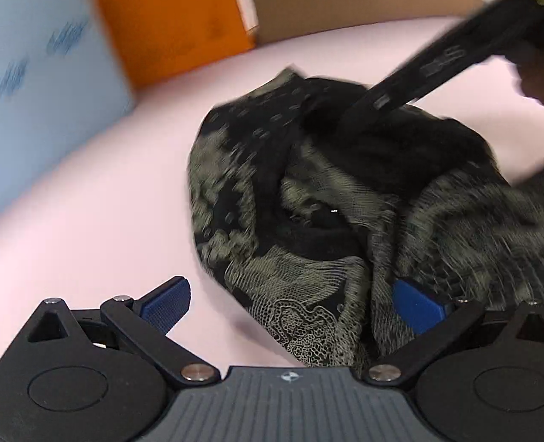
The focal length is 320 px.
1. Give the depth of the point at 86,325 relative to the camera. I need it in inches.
Approx. 3.3 inches
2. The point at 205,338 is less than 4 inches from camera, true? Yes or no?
No
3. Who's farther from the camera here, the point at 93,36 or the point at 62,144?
The point at 62,144
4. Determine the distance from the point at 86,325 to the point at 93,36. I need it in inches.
Approx. 13.3 inches
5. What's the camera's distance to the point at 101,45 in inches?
Approx. 11.2 inches
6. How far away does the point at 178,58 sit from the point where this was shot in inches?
Approx. 15.3 inches
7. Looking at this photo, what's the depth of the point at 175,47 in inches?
Approx. 14.7 inches
